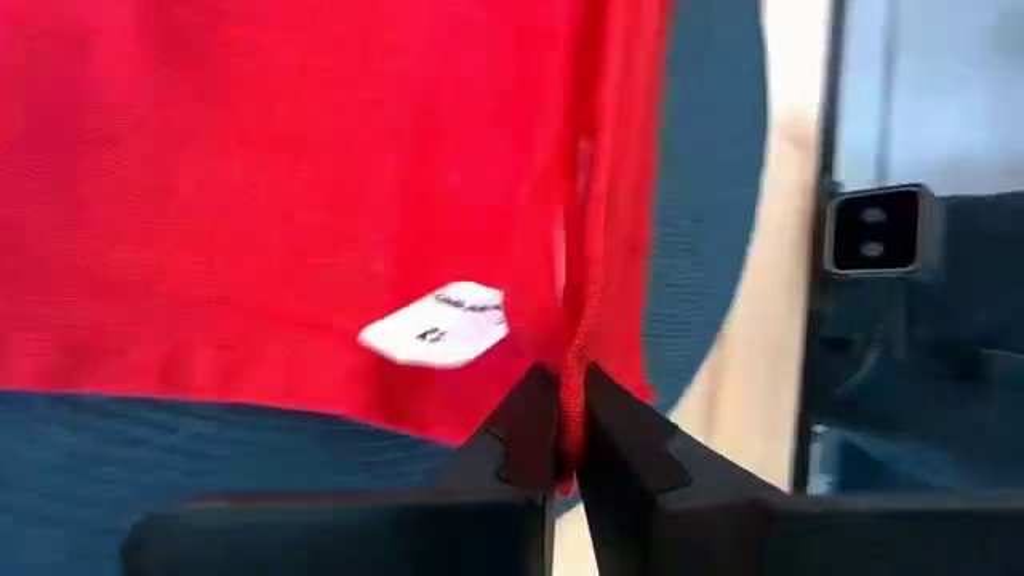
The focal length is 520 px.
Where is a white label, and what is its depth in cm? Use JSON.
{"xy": [436, 325], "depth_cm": 15.4}
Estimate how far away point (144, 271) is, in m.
0.119
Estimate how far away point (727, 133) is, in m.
0.243
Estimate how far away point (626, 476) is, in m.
0.066
